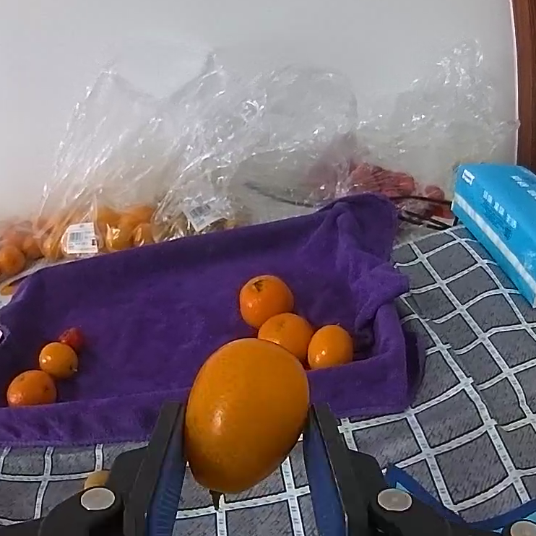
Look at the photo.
Carrying the purple towel at pixel [151, 310] to the orange at pixel [247, 405] means a horizontal move to the right in the frame.
toward the purple towel at pixel [151, 310], the camera-relative depth direction for the orange at pixel [247, 405]: farther
The purple towel at pixel [151, 310] is the target; the vertical direction the orange at pixel [247, 405] needs to travel in the image is up.
